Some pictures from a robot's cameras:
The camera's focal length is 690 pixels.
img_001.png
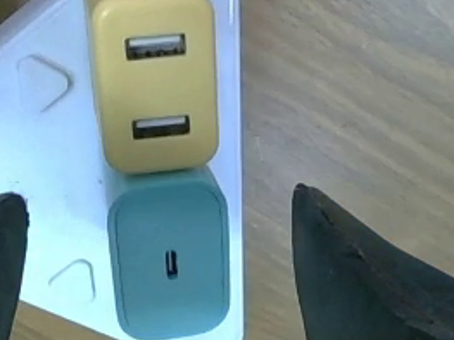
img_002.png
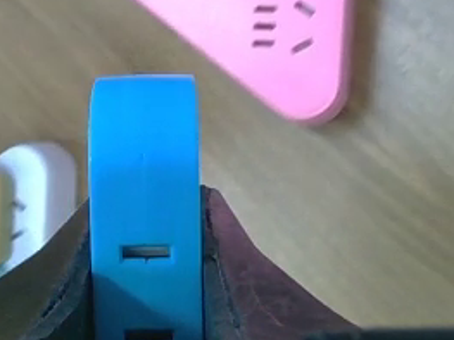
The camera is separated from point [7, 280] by 9.4 cm.
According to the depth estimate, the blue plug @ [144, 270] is 10.0 cm from the camera.
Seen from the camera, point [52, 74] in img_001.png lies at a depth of 17.9 cm.
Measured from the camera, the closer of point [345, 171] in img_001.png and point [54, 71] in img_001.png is point [54, 71] in img_001.png.
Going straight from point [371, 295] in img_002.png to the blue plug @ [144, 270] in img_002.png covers 18.4 cm.
